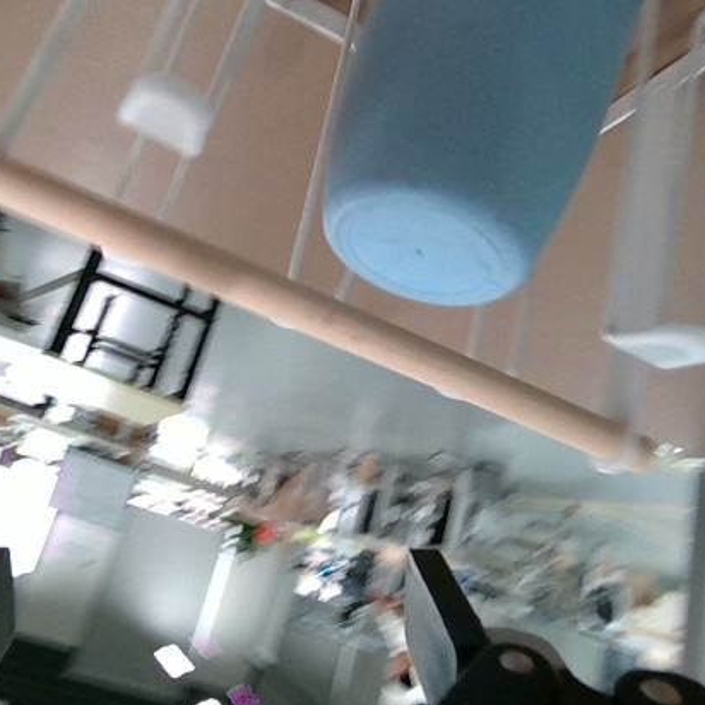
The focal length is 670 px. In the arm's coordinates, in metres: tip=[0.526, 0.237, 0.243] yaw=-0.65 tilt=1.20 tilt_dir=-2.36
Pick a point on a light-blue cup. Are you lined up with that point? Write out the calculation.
Light-blue cup: pixel (481, 77)
Going straight down, the gripper lands: above the picture
Error right in the picture ≈ 0.029 m
Error up in the picture ≈ 0.037 m (measured parallel to the ground, though from here the point appears below the landing spot)
Picture right, in the arm's axes = (cos(yaw), sin(yaw)) = (cos(-0.65), sin(-0.65)) = (0.796, -0.605)
Picture up, in the arm's axes = (-sin(yaw), cos(yaw)) = (0.605, 0.796)
Move = error right × picture right + error up × picture up = 0.029 × (0.796, -0.605) + 0.037 × (0.605, 0.796) = (0.045, 0.012) m
Target = tip + move = (0.526, 0.237) + (0.045, 0.012) = (0.571, 0.249) m
Length of the move = √(0.045² + 0.012²) = 0.047 m
Lined up (within 0.02 m)? 0.047 ≥ 0.02, so no
